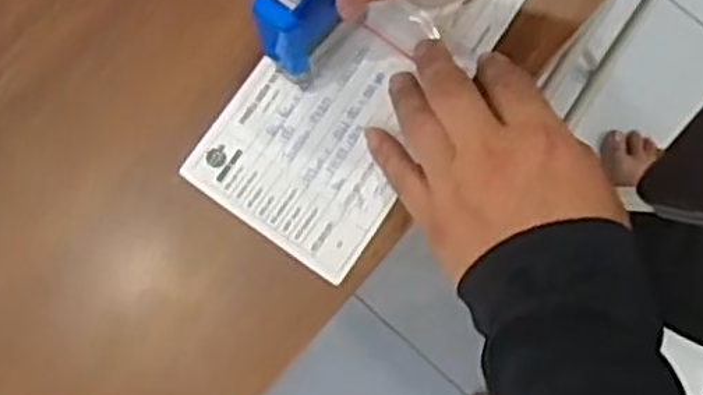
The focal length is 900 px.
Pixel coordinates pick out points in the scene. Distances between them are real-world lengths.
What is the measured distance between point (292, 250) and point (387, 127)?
0.255 ft

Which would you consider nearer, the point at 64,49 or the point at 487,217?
the point at 487,217

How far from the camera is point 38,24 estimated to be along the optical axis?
462 mm

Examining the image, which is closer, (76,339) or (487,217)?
(487,217)

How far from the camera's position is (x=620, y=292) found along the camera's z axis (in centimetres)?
36.9

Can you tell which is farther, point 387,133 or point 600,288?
point 387,133

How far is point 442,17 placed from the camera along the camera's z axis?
0.46 metres

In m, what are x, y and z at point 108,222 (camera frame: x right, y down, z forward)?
(-0.121, 0.013, 0.445)

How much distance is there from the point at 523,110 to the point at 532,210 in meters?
0.05

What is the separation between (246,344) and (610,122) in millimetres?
885

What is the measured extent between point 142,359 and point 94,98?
0.438 ft

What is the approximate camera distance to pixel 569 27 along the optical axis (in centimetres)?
46.5

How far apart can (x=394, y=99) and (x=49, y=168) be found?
6.92 inches

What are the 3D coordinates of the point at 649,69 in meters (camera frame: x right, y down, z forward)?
(0.398, -0.172, 1.213)

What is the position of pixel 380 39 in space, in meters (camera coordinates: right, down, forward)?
(0.015, -0.082, 0.464)

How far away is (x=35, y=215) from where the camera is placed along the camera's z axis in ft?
1.45

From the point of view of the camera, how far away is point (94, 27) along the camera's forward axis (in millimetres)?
462

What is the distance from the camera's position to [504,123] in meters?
0.41

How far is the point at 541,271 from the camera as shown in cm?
37.1

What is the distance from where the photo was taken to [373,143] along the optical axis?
448 mm

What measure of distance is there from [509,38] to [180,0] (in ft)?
0.57
